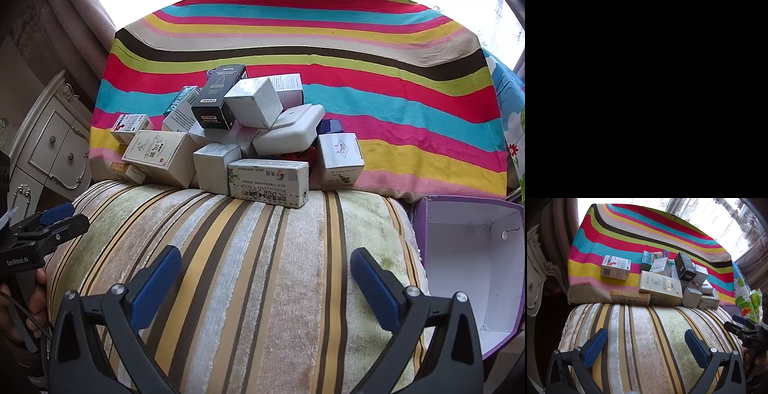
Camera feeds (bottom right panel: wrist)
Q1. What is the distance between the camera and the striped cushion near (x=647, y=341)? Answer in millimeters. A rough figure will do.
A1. 111 mm

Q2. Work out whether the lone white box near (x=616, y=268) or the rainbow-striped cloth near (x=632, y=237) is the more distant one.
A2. the rainbow-striped cloth

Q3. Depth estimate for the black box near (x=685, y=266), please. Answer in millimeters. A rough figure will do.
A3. 208 mm

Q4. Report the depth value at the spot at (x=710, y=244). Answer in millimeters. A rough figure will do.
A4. 488 mm

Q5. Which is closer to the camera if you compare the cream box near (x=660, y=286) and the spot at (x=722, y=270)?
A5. the cream box near (x=660, y=286)

